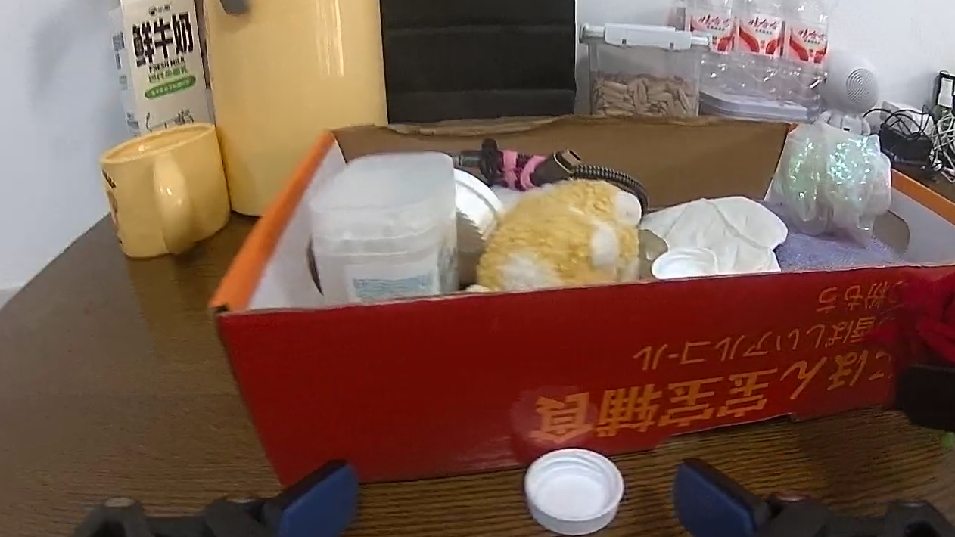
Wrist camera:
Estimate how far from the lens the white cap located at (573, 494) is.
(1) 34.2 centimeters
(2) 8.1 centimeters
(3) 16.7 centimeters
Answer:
3
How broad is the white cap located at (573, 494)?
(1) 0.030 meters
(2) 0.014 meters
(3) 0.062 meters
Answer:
1
